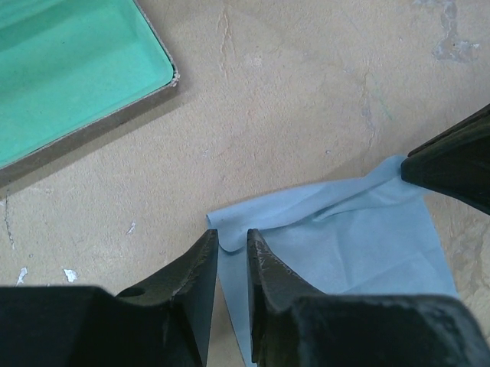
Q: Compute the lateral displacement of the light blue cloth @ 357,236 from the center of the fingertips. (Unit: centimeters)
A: right: 7.3
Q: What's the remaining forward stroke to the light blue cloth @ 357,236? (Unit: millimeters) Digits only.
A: 14
